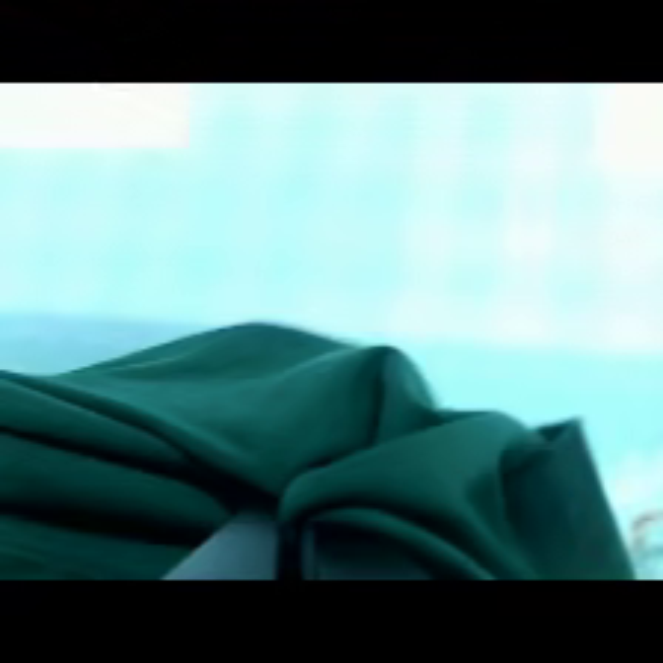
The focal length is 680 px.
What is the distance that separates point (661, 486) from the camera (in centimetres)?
46.7

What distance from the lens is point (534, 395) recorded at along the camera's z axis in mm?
499

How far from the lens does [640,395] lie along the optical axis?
1.598ft

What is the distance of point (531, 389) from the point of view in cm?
50.1

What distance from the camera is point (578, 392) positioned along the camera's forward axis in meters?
0.495

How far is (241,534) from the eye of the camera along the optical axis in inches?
6.03
